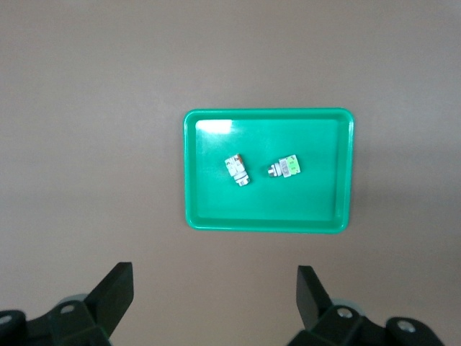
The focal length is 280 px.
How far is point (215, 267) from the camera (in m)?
0.631
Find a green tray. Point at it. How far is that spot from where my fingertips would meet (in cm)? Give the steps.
Where the fingertips would meet: at (215, 281), depth ≈ 16.4 cm
Green tray: at (307, 202), depth ≈ 59.2 cm
Ahead = object depth - fingertip depth = 59.2 - 16.4 = 42.8 cm
Right of the fingertips ≈ 17.0 cm
Down from the fingertips ≈ -0.7 cm
Distance = √(ahead² + right² + down²) = √(42.8² + 17.0² + (-0.7)²) = 46.1 cm
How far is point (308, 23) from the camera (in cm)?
54.2
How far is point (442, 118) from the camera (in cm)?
54.7
